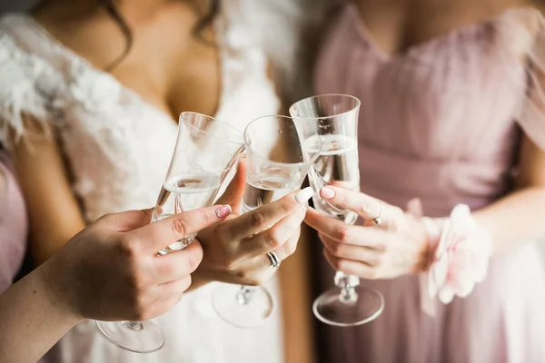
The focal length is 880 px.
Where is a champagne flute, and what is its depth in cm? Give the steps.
Location: (178, 196)
Opposite edges: (125, 348), (216, 120)
Size in the image = sqrt((216 - 125)^2 + (348 - 120)^2) = 245 px
Physical size: about 18.4 cm
Distance from the camera = focal length * physical size / size in the image = 880 * 18.4 / 245 = 66.1 cm
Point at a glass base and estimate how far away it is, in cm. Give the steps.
Location: (349, 307)
Opposite edges: (312, 310), (383, 303)
Size in the image = sqrt((383 - 312)^2 + (310 - 303)^2) = 71 px
Physical size: about 6.6 cm
Distance from the camera = focal length * physical size / size in the image = 880 * 6.6 / 71 = 81.8 cm
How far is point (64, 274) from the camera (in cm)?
65.5
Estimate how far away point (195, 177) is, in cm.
65.8
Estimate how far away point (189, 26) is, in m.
0.868
